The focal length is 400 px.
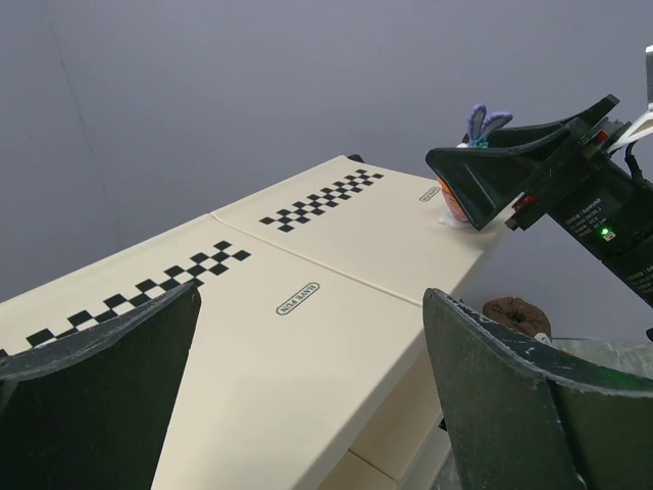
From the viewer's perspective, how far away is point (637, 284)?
286 mm

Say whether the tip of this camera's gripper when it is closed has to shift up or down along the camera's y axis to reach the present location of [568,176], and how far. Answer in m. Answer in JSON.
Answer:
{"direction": "up", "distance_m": 0.068}

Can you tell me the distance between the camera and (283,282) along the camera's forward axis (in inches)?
12.01

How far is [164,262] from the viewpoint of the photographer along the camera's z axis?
32.5 cm

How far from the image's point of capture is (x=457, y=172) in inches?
12.91

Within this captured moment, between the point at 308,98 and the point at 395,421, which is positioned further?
the point at 308,98

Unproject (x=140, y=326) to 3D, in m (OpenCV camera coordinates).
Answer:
(-0.048, 0.021, 0.104)

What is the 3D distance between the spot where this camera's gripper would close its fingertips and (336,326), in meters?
0.119

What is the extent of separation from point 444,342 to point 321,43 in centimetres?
55.3

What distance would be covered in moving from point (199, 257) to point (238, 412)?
160mm

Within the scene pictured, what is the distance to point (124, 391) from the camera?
0.316 feet

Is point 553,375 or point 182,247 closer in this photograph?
point 553,375

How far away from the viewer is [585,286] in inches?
31.09

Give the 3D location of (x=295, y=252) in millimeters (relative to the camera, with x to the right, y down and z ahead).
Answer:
(-25, 4, 341)

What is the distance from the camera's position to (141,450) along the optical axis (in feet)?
0.346

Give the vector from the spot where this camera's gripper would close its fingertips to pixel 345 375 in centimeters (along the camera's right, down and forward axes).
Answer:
(1.7, 5.5, 7.7)

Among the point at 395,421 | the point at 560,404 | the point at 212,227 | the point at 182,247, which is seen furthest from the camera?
the point at 395,421

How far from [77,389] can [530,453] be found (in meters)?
0.086

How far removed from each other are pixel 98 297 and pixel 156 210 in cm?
44.7

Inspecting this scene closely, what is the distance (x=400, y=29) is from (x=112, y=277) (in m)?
0.503

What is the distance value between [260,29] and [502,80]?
1.200 ft

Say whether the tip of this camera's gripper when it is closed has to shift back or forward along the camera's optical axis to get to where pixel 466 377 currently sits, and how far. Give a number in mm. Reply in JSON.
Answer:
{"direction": "back", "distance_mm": 48}

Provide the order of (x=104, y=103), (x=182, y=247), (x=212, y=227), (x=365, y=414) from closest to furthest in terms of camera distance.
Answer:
(x=365, y=414), (x=182, y=247), (x=212, y=227), (x=104, y=103)

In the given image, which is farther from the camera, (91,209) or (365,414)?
(91,209)

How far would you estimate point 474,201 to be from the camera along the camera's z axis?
0.324 meters

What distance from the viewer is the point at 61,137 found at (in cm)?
57.2

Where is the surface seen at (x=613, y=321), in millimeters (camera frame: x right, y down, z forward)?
(607, 154, 830)
